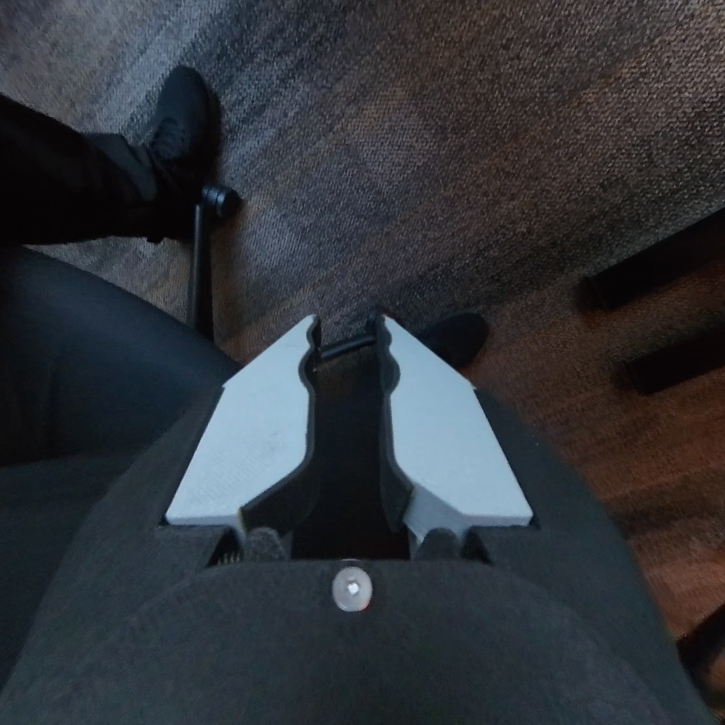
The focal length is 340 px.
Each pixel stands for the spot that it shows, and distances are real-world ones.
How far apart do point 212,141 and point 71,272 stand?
0.481m

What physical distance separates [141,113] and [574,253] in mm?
853

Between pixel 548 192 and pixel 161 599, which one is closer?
pixel 161 599

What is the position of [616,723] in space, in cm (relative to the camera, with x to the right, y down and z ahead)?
(2.9, 4.0, 4.1)

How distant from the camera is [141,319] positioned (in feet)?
0.957

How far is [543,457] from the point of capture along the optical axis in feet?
0.254

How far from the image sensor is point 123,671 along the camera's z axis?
4.2cm

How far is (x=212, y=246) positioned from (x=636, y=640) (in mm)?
807

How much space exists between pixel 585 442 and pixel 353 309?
0.566m

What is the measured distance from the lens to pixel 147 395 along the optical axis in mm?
267

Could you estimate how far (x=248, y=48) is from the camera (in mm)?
568

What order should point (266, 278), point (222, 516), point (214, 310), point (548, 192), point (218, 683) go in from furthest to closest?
point (214, 310) → point (266, 278) → point (548, 192) → point (222, 516) → point (218, 683)

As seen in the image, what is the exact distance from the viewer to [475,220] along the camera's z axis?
0.619 metres

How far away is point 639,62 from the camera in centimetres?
50.6

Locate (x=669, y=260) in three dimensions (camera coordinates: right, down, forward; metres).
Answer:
(0.504, -0.171, 0.578)

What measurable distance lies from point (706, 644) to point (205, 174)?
4.312ft

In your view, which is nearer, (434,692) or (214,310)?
(434,692)

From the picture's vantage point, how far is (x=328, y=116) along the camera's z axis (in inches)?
23.22

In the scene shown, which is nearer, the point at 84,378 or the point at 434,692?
the point at 434,692

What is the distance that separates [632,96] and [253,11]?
616 mm

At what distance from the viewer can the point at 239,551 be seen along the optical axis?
6.5cm

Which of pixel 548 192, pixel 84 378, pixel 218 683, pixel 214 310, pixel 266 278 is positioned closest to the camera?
pixel 218 683

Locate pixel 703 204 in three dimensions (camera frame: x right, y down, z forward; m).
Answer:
(0.546, -0.256, 0.561)
